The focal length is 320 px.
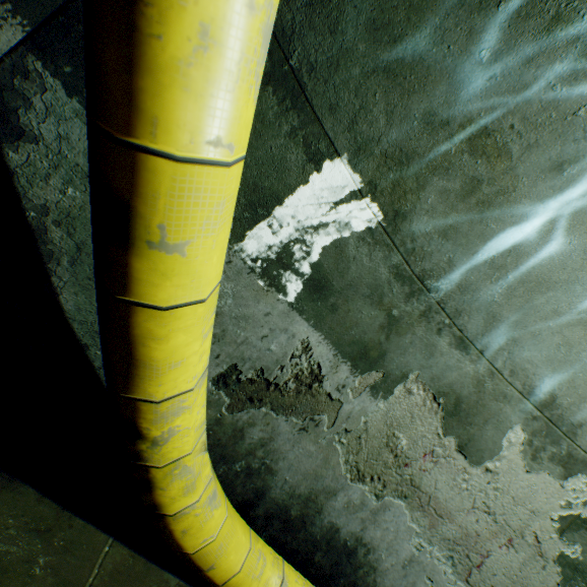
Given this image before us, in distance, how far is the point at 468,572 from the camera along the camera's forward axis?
9.09 feet

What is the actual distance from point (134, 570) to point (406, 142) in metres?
3.35

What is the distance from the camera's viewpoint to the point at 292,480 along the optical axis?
2.82 m

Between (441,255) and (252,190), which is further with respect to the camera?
(441,255)

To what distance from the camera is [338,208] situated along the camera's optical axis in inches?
90.8

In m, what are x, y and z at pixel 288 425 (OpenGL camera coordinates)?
(-0.04, -1.11, -2.73)

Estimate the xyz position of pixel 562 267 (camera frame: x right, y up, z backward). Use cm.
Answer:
(207, 20, -248)

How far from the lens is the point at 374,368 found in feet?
9.22

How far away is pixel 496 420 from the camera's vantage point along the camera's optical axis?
2893 millimetres

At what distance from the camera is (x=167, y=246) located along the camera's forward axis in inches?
37.3

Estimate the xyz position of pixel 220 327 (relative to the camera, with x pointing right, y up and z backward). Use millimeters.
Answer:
(-520, -245, -2331)

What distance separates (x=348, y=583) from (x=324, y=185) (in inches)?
132

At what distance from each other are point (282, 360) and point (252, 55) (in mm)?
2109

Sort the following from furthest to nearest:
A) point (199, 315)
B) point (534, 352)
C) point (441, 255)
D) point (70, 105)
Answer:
point (534, 352)
point (441, 255)
point (70, 105)
point (199, 315)

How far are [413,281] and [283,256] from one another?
1.13 metres

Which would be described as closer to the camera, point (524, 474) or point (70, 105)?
point (70, 105)

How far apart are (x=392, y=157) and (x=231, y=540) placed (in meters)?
2.84

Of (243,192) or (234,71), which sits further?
(243,192)

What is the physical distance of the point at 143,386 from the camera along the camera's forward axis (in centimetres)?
127

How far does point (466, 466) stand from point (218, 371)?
2378 mm

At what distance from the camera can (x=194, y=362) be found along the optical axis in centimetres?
132

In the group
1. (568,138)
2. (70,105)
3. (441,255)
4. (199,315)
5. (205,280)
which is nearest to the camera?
(205,280)

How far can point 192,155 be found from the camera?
83cm
